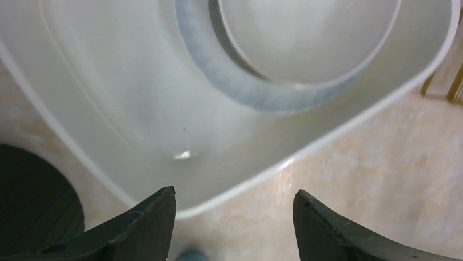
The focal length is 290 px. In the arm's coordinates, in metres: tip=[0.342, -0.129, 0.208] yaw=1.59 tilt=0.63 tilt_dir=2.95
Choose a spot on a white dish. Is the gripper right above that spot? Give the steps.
White dish: at (92, 53)
Where the gripper would land: (207, 134)
Offset right in the image ~ -0.115 m
Offset up in the image ~ 0.087 m
Image right, in the arm's axes = (cos(yaw), sin(yaw)) = (cos(1.59), sin(1.59)) = (-0.019, 1.000)
Image up, in the arm's axes = (-sin(yaw), cos(yaw)) = (-1.000, -0.019)
Move = offset right * image right + offset up * image up = -0.115 * (-0.019, 1.000) + 0.087 * (-1.000, -0.019) = (-0.085, -0.117) m
Target = tip + move = (0.342, -0.129) + (-0.085, -0.117) = (0.257, -0.246) m
Distance to move = sqrt((-0.085)**2 + (-0.117)**2) = 0.145 m
Lined up (within 0.02 m)? 0.145 >= 0.02, so no
